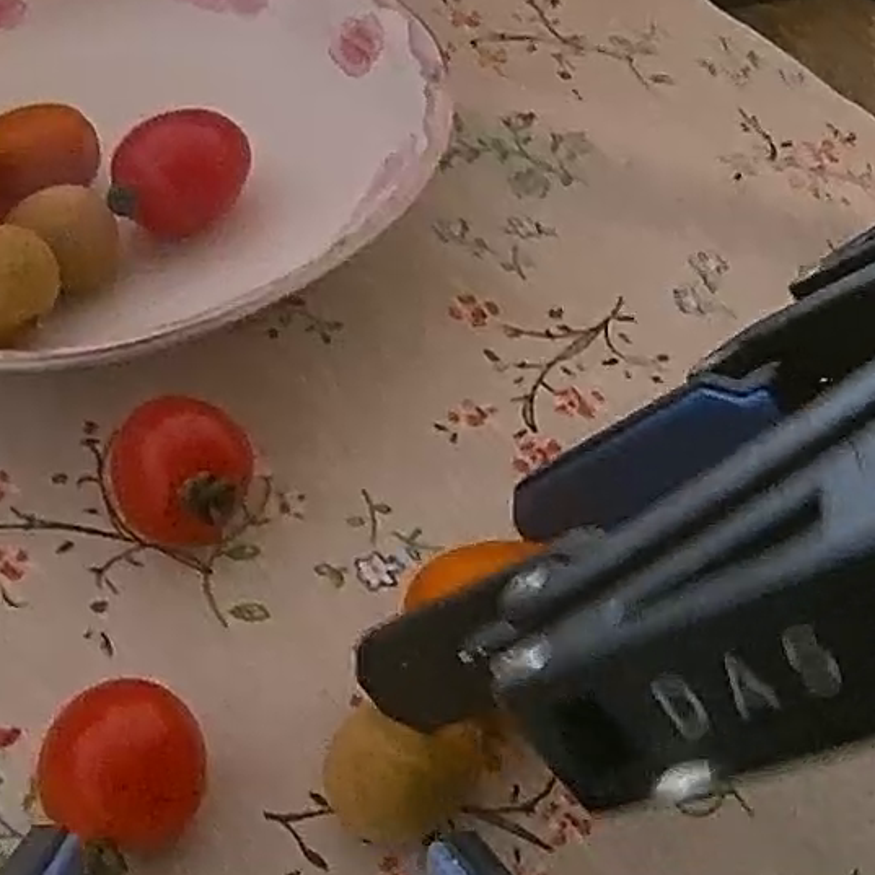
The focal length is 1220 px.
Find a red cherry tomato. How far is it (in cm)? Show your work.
Position in the image: (180, 165)
Endpoints: (125, 135), (232, 203)
Span in pixels = √((232 − 125)² + (203 − 135)²) = 127 px
Actual span ≈ 3.0 cm
Depth = focal length × actual span / span in pixels = 1220 × 3.0 / 127 = 28.8 cm
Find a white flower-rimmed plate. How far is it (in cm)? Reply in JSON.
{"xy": [162, 17], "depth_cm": 33.4}
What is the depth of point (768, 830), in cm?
20.5
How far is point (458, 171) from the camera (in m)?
0.308
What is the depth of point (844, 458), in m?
0.105
